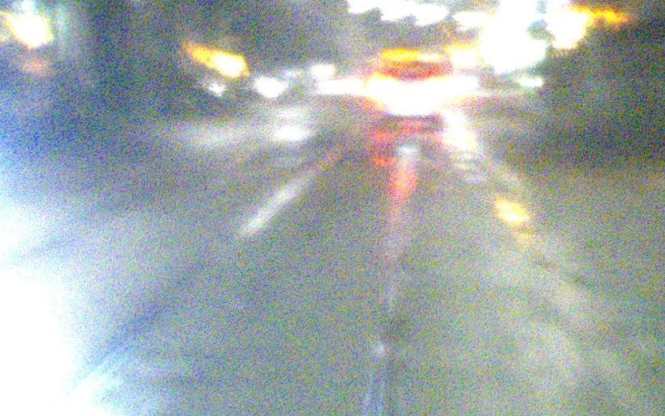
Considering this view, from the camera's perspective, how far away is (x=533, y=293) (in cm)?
1792

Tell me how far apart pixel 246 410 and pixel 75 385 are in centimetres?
131

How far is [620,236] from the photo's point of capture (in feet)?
78.3

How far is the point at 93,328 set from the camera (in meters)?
15.3

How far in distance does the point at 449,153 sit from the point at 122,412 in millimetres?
63022

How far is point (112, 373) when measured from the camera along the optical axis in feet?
45.1

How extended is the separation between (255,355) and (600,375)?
210 centimetres

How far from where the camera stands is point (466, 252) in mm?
21598

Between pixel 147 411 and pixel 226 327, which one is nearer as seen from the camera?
pixel 147 411

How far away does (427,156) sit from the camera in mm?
74679

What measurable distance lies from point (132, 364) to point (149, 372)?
165mm

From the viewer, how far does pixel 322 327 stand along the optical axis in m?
15.5

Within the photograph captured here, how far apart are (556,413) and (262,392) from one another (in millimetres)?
1636

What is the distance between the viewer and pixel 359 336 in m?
15.3

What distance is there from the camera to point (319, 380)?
13.0 meters

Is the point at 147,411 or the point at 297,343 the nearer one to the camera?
the point at 147,411

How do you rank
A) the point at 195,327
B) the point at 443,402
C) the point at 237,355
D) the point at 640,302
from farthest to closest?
the point at 640,302 > the point at 195,327 > the point at 237,355 > the point at 443,402

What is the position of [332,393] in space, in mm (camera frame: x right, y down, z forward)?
(1, 838, 12260)

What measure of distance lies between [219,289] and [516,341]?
3.76 meters

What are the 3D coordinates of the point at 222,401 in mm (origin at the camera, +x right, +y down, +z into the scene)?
(-504, 883, 12343)

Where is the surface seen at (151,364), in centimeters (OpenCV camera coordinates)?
(-92, 79, 1365)

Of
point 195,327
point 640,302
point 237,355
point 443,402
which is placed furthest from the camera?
point 640,302

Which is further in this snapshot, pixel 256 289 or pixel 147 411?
pixel 256 289
